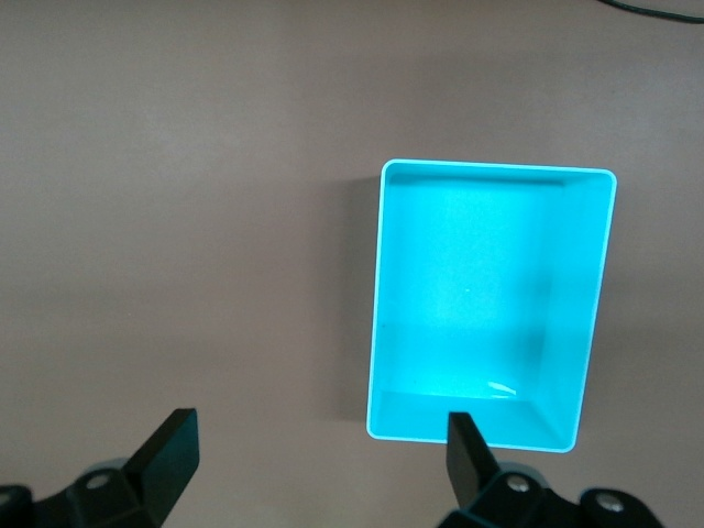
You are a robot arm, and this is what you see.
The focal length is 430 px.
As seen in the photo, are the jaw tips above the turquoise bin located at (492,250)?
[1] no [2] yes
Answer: [1] no
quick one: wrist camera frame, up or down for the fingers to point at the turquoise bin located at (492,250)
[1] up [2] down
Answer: [1] up
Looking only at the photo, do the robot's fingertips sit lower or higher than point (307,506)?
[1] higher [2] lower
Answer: [1] higher
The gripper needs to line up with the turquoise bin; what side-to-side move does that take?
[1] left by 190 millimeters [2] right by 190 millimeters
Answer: [2] right by 190 millimeters
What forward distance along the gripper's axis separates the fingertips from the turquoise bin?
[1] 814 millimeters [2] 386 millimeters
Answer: [2] 386 millimeters
